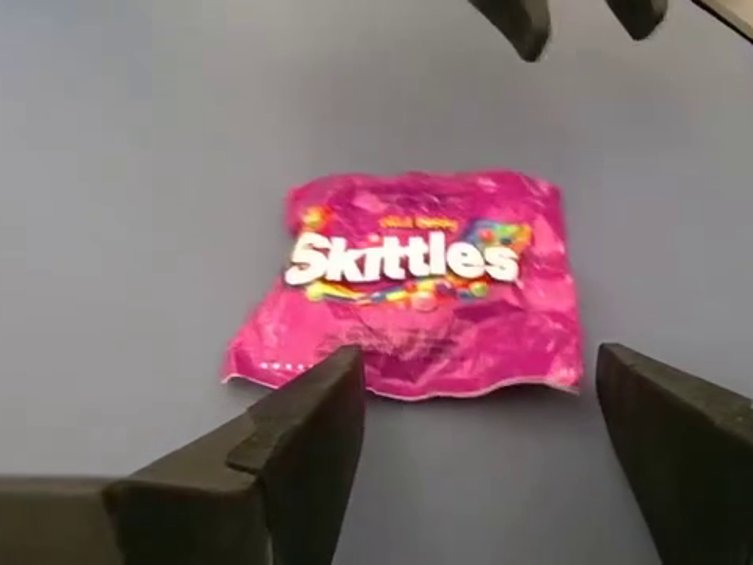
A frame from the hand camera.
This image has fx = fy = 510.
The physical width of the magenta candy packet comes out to 2.9 in.
